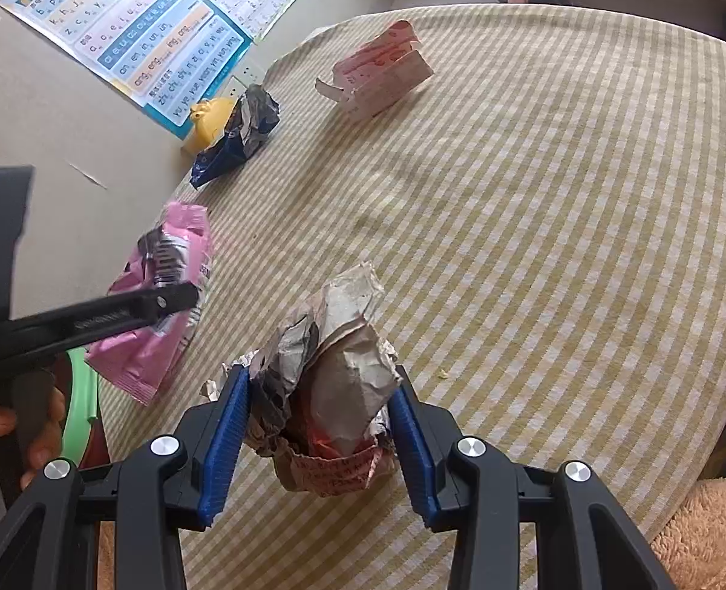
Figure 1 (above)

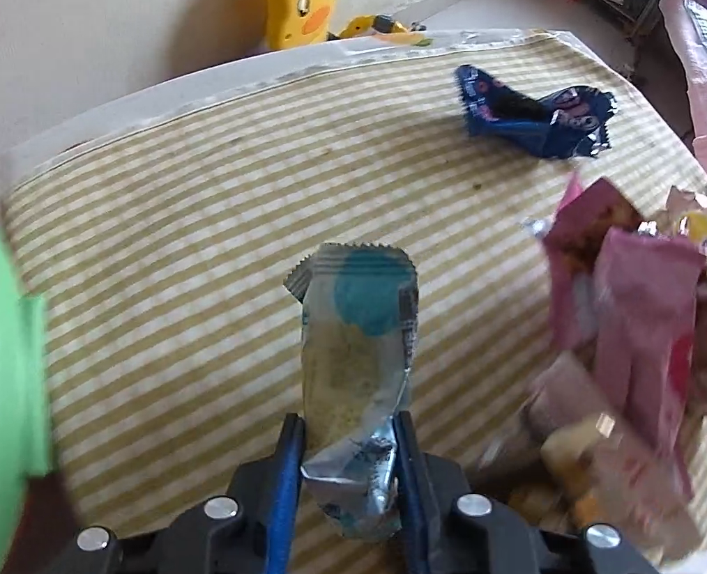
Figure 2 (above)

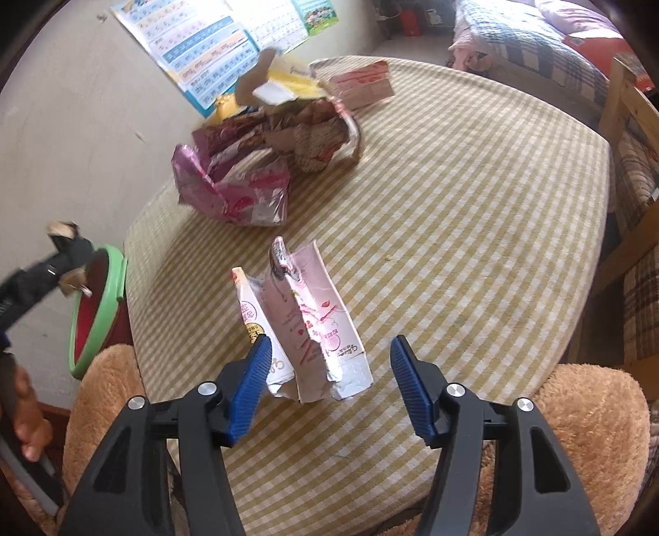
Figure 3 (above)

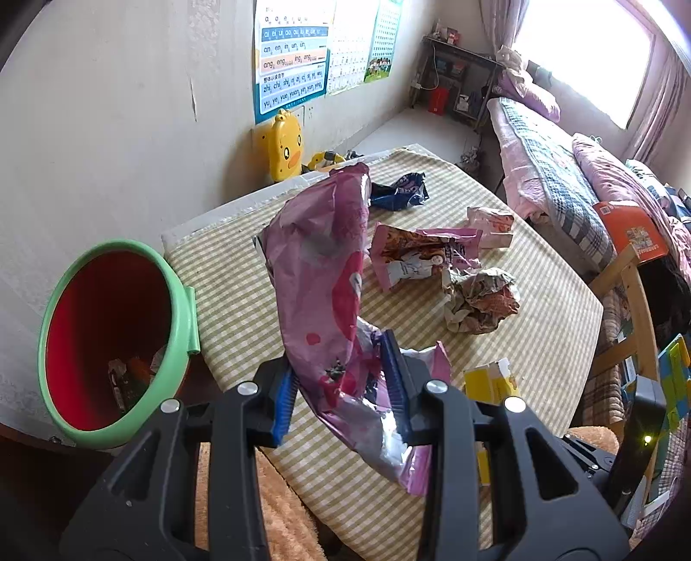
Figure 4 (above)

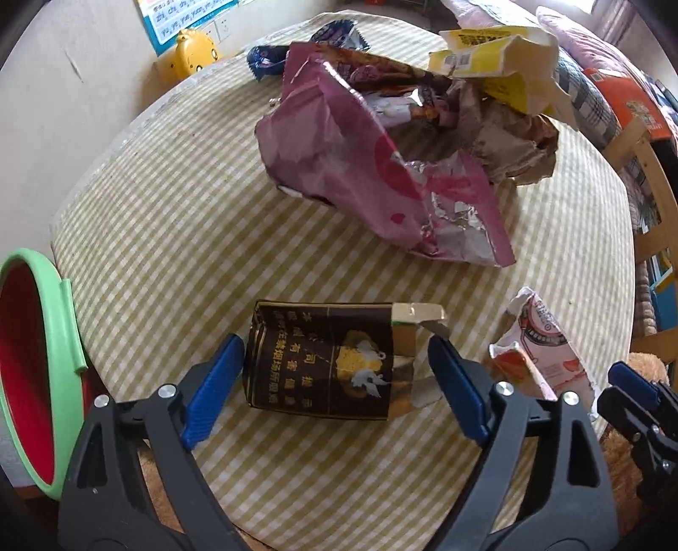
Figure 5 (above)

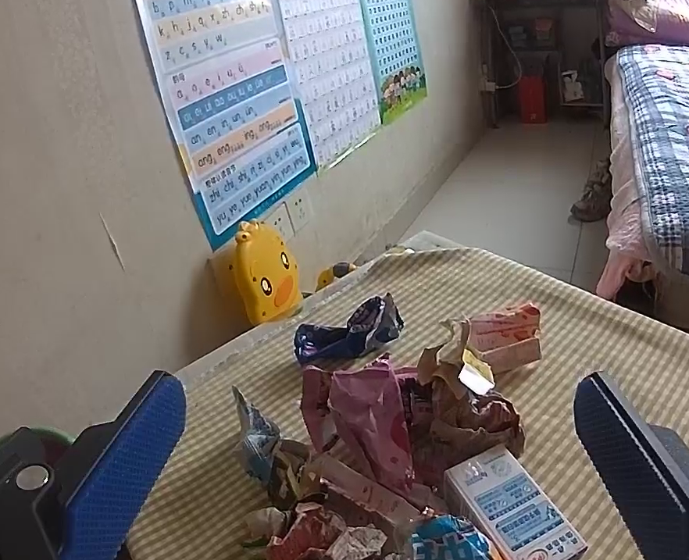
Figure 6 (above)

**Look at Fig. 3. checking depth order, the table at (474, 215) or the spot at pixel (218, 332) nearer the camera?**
The table at (474, 215).

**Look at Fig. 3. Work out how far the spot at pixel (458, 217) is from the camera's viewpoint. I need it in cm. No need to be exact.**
Roughly 15 centimetres.

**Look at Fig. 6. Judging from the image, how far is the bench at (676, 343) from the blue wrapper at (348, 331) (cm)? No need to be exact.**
Roughly 35 centimetres.

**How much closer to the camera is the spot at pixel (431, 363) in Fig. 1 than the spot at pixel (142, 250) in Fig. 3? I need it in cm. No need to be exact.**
14 centimetres.

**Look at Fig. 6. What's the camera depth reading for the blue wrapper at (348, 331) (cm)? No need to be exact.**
Roughly 51 centimetres.

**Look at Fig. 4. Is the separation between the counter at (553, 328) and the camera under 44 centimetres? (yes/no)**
Yes.

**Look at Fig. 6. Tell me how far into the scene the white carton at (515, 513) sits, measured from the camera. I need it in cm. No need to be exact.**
Roughly 28 centimetres.

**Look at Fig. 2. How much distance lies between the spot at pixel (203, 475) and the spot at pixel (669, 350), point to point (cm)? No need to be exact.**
Roughly 17 centimetres.

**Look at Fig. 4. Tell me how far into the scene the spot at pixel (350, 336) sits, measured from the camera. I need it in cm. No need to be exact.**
Roughly 9 centimetres.

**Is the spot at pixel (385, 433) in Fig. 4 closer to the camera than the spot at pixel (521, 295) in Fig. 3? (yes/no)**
Yes.

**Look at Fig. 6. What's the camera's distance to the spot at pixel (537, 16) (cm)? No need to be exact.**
Roughly 217 centimetres.

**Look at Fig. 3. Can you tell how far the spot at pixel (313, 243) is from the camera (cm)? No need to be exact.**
Roughly 17 centimetres.

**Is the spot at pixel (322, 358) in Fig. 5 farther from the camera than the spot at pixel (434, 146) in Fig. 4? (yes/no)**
No.

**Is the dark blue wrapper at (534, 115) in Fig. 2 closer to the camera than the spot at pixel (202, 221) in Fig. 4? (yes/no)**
Yes.

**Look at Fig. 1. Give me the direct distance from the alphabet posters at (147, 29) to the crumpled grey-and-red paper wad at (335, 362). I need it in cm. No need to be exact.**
Roughly 91 centimetres.

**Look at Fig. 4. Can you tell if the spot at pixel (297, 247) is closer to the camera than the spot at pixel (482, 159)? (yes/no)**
Yes.

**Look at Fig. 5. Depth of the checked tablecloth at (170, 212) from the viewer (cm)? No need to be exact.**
Roughly 15 centimetres.

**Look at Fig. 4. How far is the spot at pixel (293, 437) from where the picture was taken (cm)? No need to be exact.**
Roughly 19 centimetres.

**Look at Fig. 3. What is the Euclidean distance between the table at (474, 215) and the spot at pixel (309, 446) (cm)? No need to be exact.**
Roughly 18 centimetres.

